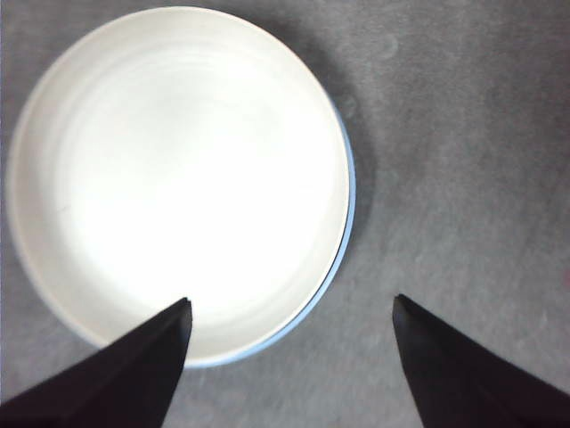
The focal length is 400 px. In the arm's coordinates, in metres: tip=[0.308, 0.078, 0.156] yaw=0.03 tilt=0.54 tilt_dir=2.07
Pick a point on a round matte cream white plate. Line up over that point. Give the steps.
Round matte cream white plate: at (181, 167)
Where the gripper would land: (345, 282)
Offset right in the picture ≈ -0.106 m
Offset up in the picture ≈ 0.072 m
Picture right, in the arm's axes = (cos(yaw), sin(yaw)) = (cos(0.03), sin(0.03)) = (1.000, 0.030)
Picture up, in the arm's axes = (-sin(yaw), cos(yaw)) = (-0.030, 1.000)
Move = offset right × picture right + offset up × picture up = -0.106 × (1.000, 0.030) + 0.072 × (-0.030, 1.000) = (-0.108, 0.069) m
New position = tip + move = (0.308, 0.078) + (-0.108, 0.069) = (0.200, 0.147) m
Distance to move = √((-0.108)² + 0.069²) = 0.128 m
Already lined up (within 0.02 m)? 0.128 ≥ 0.02, so no
